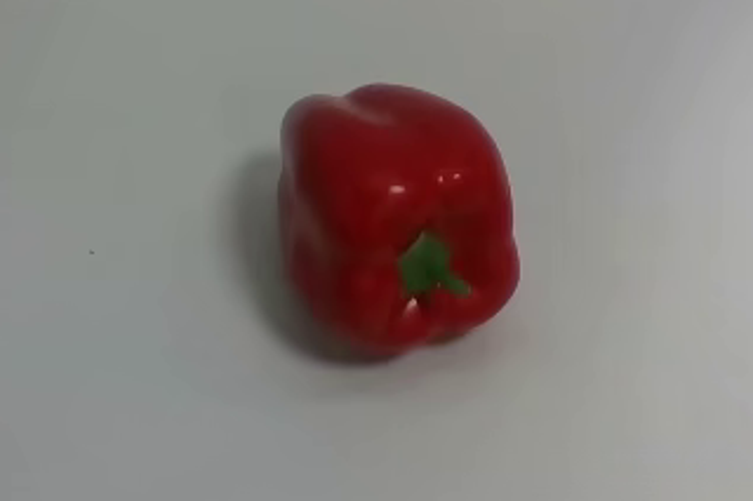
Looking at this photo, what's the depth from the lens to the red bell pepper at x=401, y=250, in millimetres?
437 millimetres
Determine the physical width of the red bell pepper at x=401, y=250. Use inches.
3.0 inches
